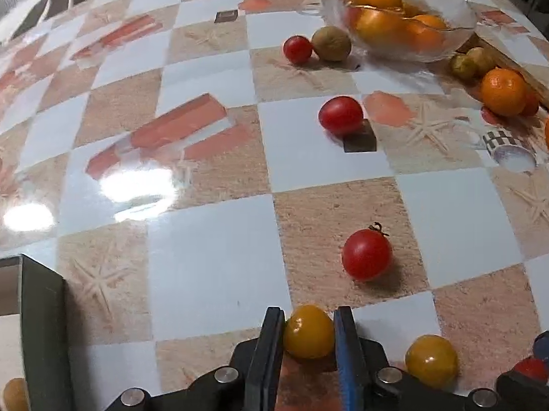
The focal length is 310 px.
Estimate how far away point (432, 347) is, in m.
0.113
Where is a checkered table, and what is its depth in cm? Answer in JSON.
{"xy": [206, 245], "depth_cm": 14.1}
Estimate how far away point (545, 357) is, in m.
0.115
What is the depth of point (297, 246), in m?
0.144
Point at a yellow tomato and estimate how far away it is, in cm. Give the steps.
Position in the image: (308, 331)
Endpoints: (309, 304), (309, 360)
Apparent size = 360 - 304 = 56 px
Real size ≈ 2.2 cm
Distance from the camera = focal length · real size / apparent size = 310 · 2.2 / 56 = 12.2 cm
